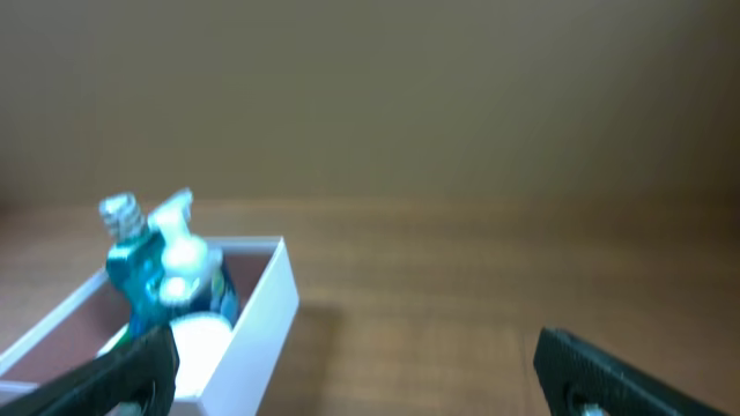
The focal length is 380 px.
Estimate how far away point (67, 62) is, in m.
0.633
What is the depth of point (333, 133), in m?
0.623
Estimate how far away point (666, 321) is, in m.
0.375
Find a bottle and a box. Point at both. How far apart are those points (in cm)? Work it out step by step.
Bottle: at (197, 289), depth ≈ 34.4 cm
Box: at (63, 342), depth ≈ 35.1 cm
Offset in the image plane ≈ 14.1 cm
Depth offset = 35.1 − 34.4 = 0.7 cm
Straight-line distance = √(offset in the image plane² + depth offset²) = √(14.1² + 0.7²) = 14.1 cm
